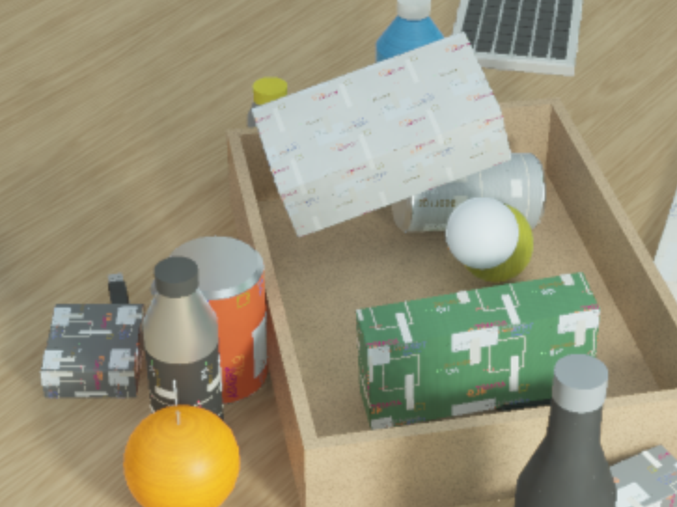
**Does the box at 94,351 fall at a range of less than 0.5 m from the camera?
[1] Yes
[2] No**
2

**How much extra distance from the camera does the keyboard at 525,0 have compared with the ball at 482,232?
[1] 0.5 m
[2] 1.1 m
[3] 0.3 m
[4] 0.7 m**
1

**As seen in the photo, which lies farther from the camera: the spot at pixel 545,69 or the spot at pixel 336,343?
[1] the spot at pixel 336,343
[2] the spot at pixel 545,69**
2

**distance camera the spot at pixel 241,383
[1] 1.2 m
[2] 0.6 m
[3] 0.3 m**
1

